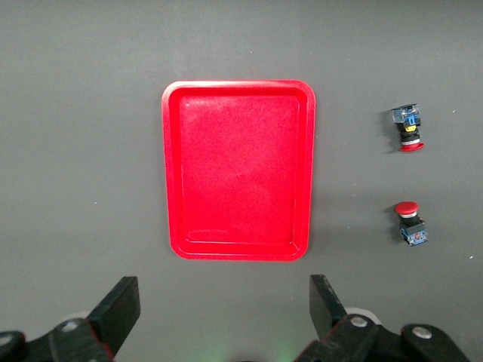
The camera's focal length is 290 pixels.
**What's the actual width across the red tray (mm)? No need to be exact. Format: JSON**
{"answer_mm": 268}

